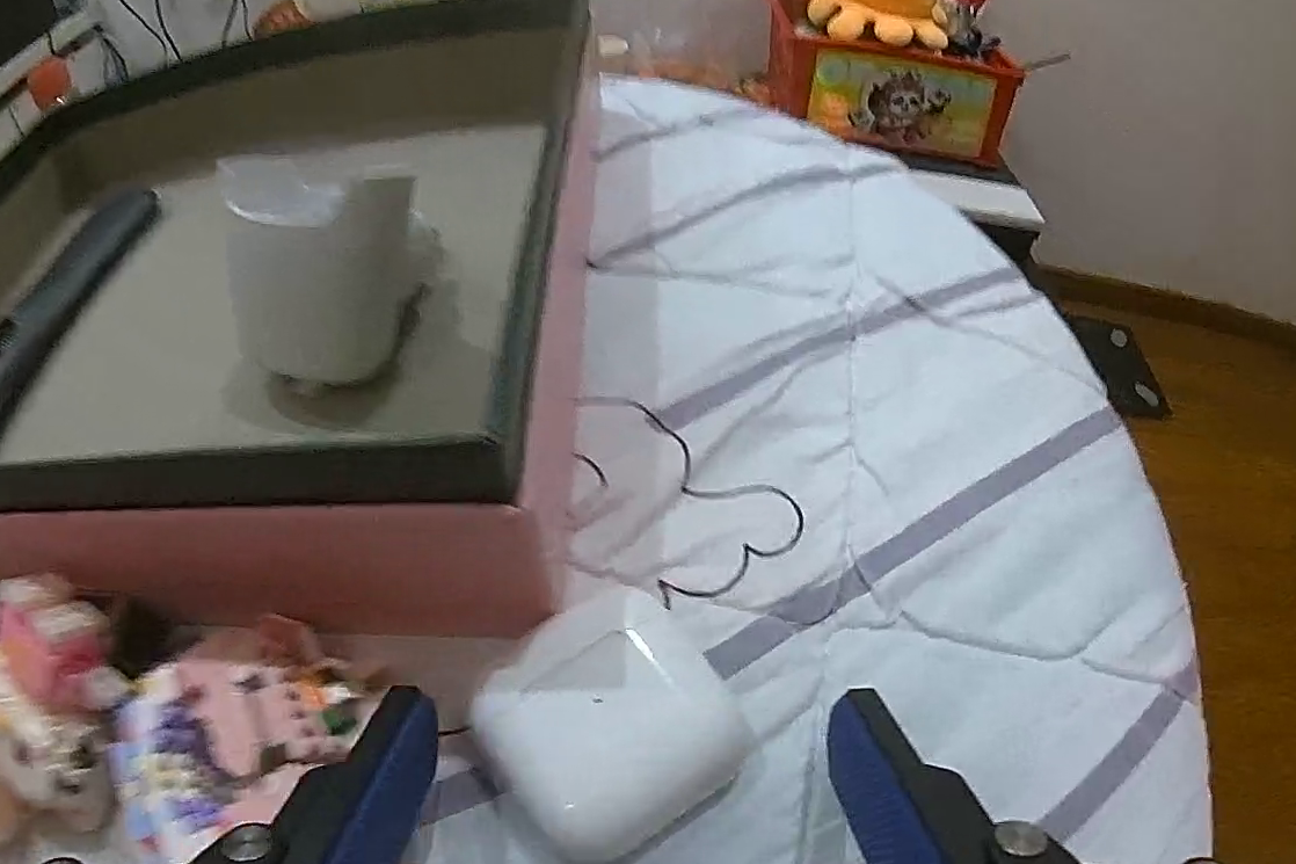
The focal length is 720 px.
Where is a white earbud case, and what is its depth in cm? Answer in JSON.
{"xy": [614, 741], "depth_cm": 11.3}
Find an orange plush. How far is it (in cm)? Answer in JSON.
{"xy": [888, 29], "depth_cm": 69.3}
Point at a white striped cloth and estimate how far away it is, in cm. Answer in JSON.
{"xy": [875, 376], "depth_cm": 17.7}
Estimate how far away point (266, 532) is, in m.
0.111
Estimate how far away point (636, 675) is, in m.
0.119
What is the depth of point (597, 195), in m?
0.226
